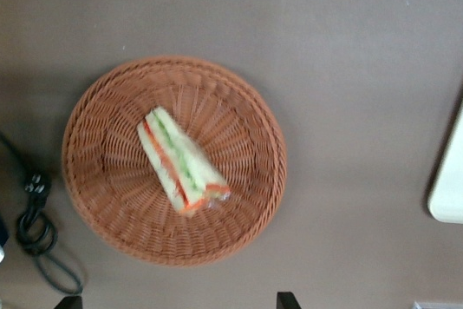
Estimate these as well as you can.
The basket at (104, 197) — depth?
19.2 inches
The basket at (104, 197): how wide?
11.7 inches
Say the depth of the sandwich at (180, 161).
15.9 inches
